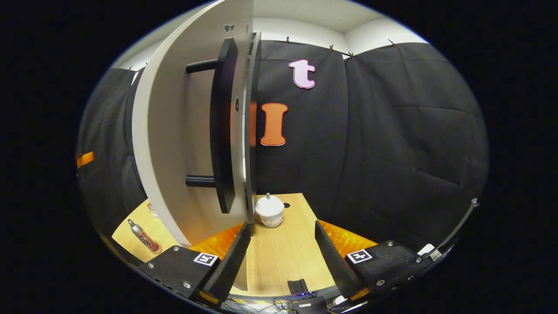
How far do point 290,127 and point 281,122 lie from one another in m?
0.042

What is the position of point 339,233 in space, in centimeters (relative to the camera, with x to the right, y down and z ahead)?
(4.9, 6.8, 9.3)

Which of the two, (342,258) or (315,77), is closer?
(342,258)

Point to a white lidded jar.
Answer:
[270, 210]

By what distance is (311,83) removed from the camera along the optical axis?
19.44 inches

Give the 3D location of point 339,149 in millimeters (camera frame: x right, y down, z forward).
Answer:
(274, -57, 596)

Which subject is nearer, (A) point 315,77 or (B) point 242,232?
(B) point 242,232

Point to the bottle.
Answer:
(141,235)

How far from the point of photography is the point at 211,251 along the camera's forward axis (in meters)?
0.062

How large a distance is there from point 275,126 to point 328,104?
25.0cm

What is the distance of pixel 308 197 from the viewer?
0.660 meters

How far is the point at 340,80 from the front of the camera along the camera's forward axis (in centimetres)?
49.6

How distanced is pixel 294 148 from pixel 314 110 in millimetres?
200

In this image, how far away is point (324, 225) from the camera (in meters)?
0.115

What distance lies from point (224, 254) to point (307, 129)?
55.4cm

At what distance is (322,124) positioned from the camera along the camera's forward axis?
0.551 metres

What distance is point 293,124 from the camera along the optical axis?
54.4 cm

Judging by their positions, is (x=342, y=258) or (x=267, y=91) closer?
(x=342, y=258)

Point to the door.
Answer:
(174, 143)

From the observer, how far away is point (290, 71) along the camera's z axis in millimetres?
470
